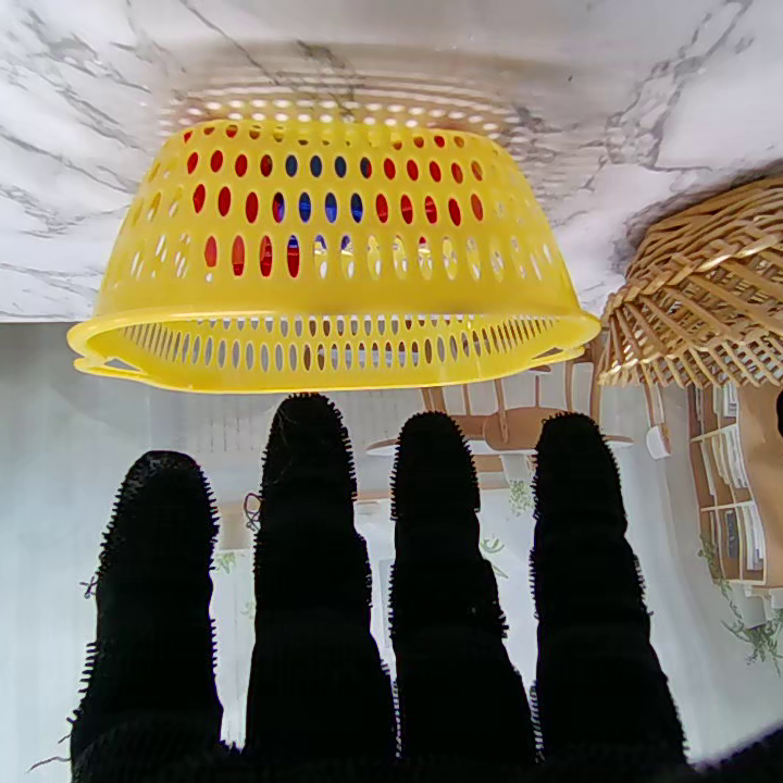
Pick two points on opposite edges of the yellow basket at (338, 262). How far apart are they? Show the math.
Physical size ≈ 12.9 cm
Edges: (111, 257), (561, 257)
Size in pixels = 561 − 111 = 450 px
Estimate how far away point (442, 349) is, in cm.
30.4
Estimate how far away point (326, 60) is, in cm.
16.0
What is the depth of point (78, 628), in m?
0.566
